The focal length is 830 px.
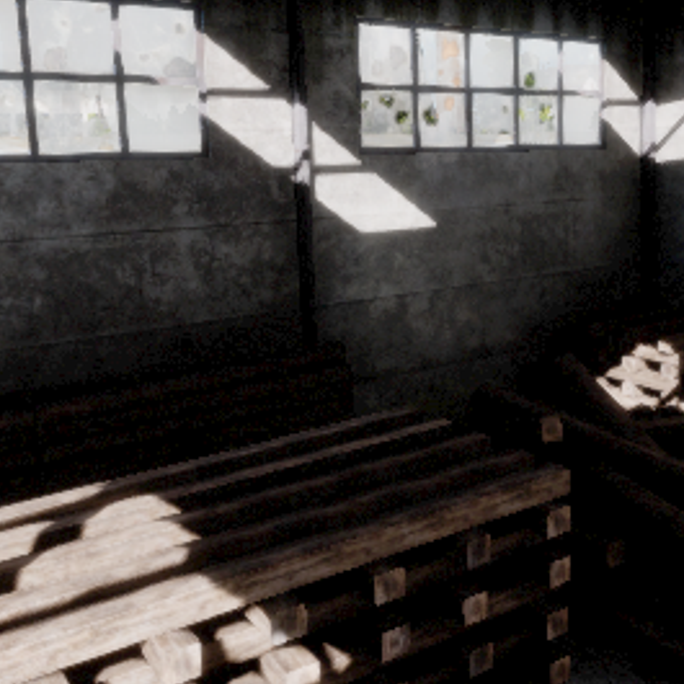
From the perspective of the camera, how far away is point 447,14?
13.0 m

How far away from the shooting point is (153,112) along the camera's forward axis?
54329 mm

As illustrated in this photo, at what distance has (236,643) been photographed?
5920mm

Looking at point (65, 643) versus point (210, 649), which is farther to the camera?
point (210, 649)

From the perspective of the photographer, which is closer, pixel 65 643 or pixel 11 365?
pixel 65 643

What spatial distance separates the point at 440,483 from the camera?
7.03 metres

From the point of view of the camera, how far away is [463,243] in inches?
550

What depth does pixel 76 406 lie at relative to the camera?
10.0m

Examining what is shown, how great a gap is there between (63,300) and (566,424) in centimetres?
648

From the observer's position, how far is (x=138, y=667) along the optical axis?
18.5ft

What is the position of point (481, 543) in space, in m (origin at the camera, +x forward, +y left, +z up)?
(6.52, -1.12, -1.53)

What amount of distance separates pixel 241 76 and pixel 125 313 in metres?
3.65

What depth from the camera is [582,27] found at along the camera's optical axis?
571 inches

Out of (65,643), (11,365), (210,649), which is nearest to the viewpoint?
(65,643)

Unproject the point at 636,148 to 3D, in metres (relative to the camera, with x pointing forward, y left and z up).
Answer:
(15.75, -5.94, 3.93)

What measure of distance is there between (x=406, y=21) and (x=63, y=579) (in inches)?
394

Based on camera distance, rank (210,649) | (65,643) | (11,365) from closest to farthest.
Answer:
(65,643) → (210,649) → (11,365)

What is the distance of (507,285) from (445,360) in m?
1.83

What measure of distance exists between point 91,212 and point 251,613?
6592 mm

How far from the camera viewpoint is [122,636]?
541 centimetres

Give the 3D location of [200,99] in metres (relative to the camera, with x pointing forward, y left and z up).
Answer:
(11.36, 1.91, 3.40)

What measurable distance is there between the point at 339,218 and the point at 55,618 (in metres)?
8.32
